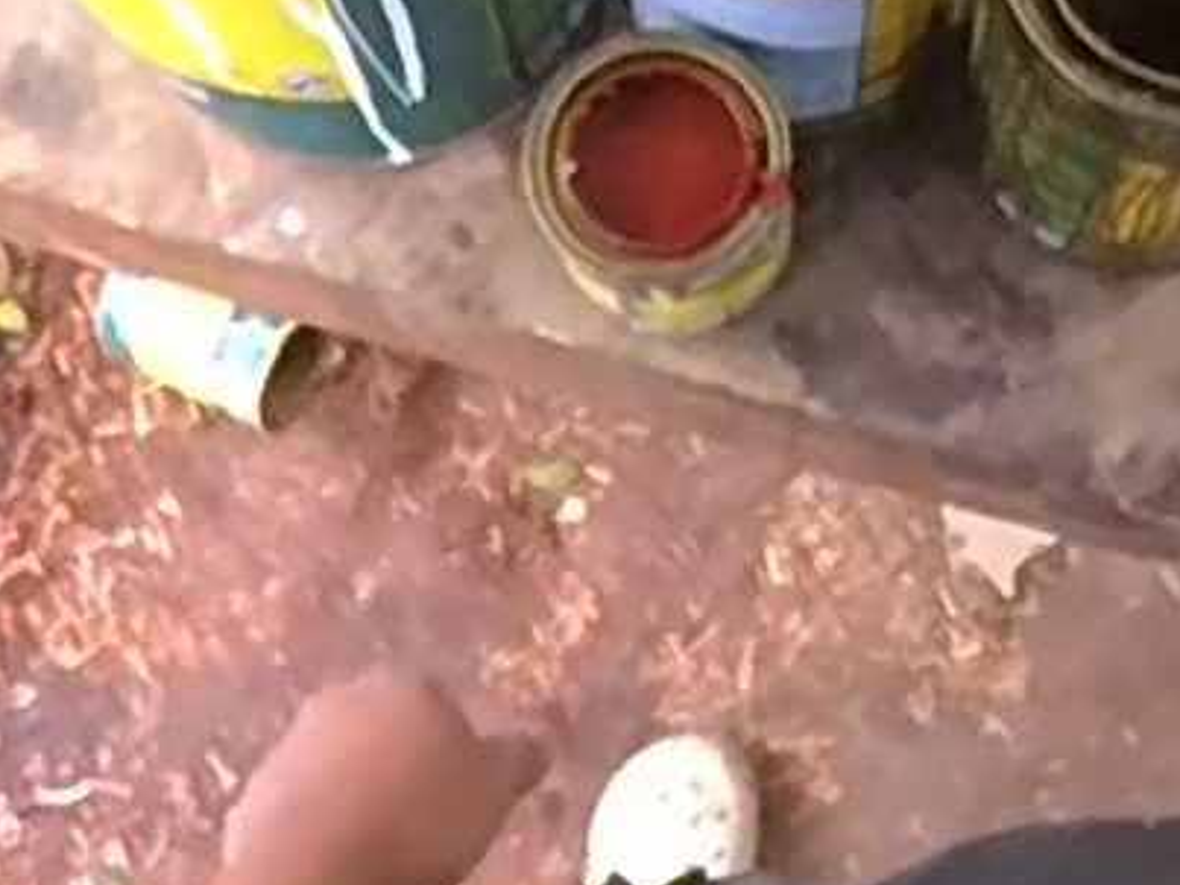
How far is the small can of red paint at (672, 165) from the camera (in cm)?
58.5
